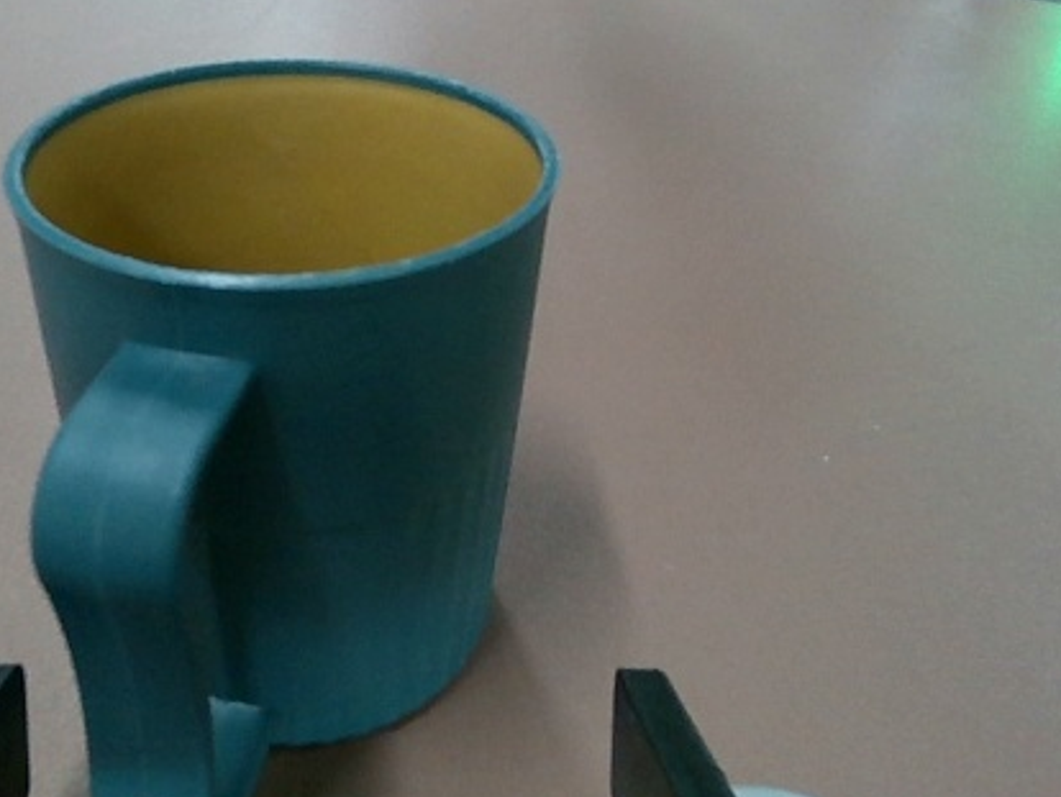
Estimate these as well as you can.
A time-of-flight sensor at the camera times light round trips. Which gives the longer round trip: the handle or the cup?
the cup
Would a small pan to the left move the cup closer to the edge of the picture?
no
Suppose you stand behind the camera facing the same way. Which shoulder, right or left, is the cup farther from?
right
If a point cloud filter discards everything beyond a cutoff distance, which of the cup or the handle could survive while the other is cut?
the handle
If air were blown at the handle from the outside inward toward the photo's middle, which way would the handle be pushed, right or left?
right
